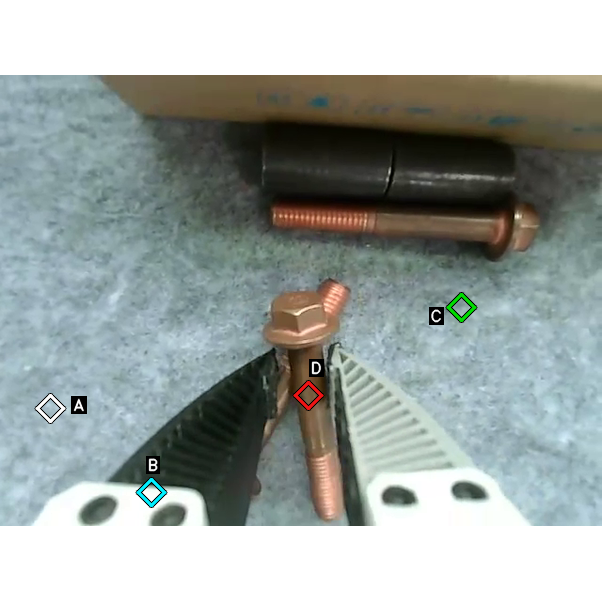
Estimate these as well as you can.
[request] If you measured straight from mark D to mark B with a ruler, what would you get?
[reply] 5.6 centimeters
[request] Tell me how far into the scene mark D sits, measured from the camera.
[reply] 12.1 centimeters
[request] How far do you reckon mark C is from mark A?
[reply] 13.0 centimeters
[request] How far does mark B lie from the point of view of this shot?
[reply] 7.3 centimeters
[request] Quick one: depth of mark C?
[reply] 13.6 centimeters
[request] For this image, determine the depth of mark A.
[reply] 12.8 centimeters
